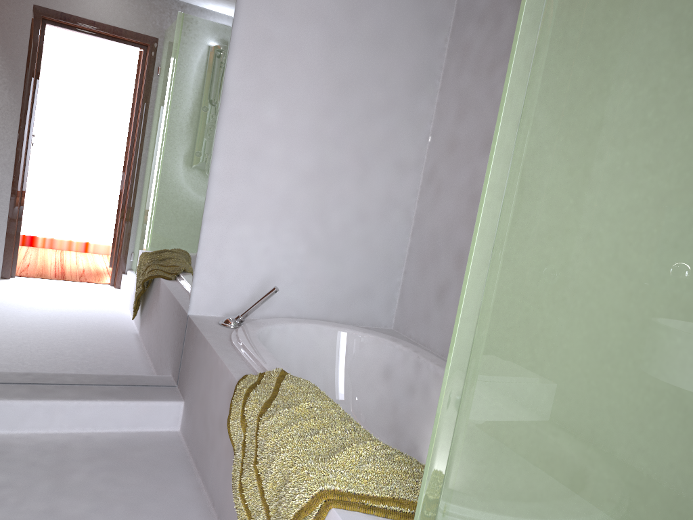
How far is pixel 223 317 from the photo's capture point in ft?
8.77

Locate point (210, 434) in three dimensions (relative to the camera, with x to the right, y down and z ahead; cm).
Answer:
(-48, 61, 210)

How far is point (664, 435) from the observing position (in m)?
0.69

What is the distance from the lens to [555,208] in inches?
34.3

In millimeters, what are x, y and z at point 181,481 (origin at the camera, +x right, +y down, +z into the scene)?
(-579, 777, 2110)

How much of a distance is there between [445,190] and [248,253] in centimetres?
96

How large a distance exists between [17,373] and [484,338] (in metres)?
2.06

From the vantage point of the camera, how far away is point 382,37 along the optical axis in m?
2.77

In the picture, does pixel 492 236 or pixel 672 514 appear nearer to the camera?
pixel 672 514

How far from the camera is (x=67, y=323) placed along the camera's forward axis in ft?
7.85

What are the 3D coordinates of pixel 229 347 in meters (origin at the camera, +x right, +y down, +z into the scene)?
(-0.44, 0.33, 2.24)

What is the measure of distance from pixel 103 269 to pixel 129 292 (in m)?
0.14

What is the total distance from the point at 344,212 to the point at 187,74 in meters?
0.93

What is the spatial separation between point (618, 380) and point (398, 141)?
7.48 ft

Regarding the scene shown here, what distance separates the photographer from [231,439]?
1695 mm

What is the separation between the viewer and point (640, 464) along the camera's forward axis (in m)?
0.71

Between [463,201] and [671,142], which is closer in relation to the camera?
[671,142]

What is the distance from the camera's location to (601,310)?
2.56ft

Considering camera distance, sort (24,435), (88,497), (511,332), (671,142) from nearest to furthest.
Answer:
(671,142), (511,332), (88,497), (24,435)

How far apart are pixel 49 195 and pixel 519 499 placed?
2.06 meters

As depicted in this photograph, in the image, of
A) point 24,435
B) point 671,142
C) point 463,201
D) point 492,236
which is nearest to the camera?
point 671,142

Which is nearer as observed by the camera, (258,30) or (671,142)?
(671,142)

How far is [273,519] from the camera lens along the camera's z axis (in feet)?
4.68
